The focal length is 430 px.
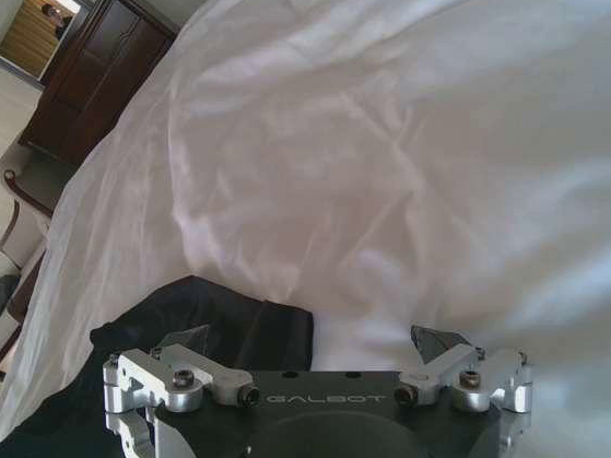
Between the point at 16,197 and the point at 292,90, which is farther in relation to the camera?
the point at 16,197

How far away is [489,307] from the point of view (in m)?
0.175

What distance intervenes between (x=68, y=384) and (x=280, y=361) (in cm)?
41.3

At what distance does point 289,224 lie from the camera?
335 millimetres

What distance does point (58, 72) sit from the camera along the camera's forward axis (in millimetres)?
2531

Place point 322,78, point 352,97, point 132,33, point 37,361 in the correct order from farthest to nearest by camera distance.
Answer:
1. point 132,33
2. point 37,361
3. point 322,78
4. point 352,97

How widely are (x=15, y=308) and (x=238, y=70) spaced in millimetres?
1559

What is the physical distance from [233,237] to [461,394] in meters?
0.292

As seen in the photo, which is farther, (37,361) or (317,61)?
(37,361)

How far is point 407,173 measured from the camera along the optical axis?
261 mm

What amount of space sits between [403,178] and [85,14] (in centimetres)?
318.4

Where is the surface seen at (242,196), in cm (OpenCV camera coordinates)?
(-6.1, -3.1, 41.0)

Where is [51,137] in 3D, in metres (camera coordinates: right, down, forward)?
(-1.644, -0.597, 2.709)

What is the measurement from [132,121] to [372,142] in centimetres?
91.6

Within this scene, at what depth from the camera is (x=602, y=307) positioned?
146 mm

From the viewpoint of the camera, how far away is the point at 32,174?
272.0 cm

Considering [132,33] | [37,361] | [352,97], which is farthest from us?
[132,33]

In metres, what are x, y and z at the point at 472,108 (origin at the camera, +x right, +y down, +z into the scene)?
(0.094, -0.068, 0.245)

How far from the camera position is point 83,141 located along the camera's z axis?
277.5 centimetres

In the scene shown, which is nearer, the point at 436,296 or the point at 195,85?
the point at 436,296

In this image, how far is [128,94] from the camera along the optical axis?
2.686 m

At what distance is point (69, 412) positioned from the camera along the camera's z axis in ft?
1.544

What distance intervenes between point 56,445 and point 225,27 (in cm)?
68.5
